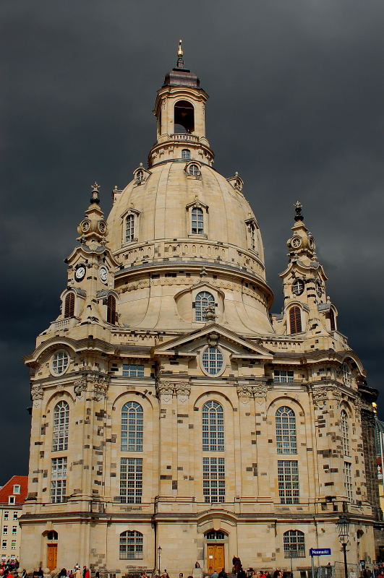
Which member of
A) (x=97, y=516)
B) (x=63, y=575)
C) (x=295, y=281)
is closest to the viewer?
(x=63, y=575)

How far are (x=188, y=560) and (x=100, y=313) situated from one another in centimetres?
2091

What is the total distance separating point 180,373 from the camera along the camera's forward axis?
186 feet

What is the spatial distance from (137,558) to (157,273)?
2551cm

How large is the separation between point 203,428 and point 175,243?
19096 millimetres

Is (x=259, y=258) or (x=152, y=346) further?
(x=259, y=258)

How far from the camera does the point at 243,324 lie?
63.5 m

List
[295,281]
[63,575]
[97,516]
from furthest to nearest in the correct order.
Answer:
[295,281]
[97,516]
[63,575]

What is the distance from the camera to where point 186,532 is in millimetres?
52406

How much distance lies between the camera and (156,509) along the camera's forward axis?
174ft

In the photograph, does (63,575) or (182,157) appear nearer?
(63,575)

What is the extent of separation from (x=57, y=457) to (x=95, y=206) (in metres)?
23.9

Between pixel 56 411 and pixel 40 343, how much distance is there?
6.01 metres

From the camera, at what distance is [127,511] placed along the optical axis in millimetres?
53938

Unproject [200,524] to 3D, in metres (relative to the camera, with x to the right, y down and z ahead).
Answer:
(0.65, 17.62, 52.97)

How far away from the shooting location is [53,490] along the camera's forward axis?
2158 inches

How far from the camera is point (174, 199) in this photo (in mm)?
70000

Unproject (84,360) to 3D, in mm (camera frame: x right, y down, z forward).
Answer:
(-8465, 5691, 56125)

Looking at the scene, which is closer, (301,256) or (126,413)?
(126,413)

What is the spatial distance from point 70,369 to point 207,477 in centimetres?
1378

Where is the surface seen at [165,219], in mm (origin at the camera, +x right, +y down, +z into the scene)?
(-2599, -6779, 68938)

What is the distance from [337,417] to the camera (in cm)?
5884

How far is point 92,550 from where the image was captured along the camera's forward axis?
169ft
